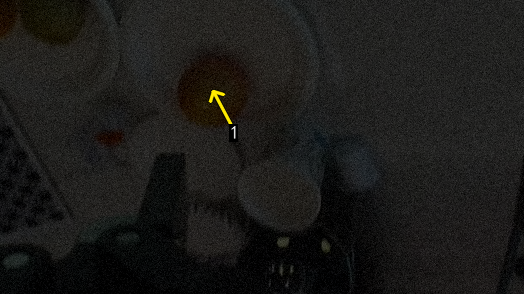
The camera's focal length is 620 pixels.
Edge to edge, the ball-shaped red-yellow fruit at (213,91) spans 8.2 cm.
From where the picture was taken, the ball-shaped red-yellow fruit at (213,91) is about 66.0 cm away.
